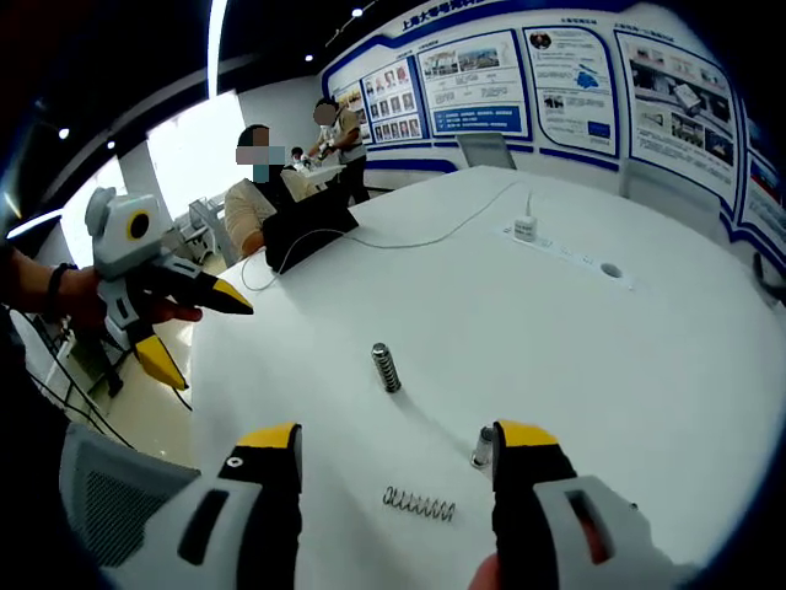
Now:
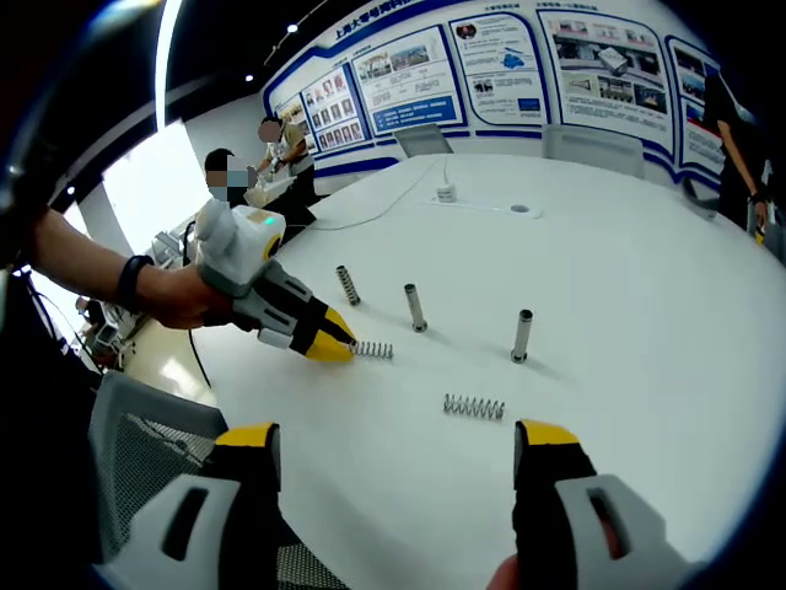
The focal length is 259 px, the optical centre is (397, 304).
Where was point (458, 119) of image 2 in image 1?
[523, 133]
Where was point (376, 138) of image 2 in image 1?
[434, 138]
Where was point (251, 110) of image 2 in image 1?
[309, 90]
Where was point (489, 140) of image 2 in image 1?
[553, 161]
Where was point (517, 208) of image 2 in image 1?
[608, 268]
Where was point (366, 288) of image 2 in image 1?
[413, 364]
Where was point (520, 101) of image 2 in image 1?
[590, 124]
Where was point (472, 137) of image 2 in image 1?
[535, 153]
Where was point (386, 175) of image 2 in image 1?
[448, 185]
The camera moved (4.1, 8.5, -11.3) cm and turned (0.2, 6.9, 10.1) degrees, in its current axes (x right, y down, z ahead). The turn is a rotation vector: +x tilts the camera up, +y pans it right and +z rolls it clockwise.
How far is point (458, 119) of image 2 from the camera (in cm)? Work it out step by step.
Same point in image 1: (523, 133)
Lens distortion: too large to triangulate
Estimated depth ≈ 183.9 cm
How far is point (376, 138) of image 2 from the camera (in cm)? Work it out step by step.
Same point in image 1: (434, 138)
Lens distortion: too large to triangulate
Estimated depth ≈ 252.9 cm
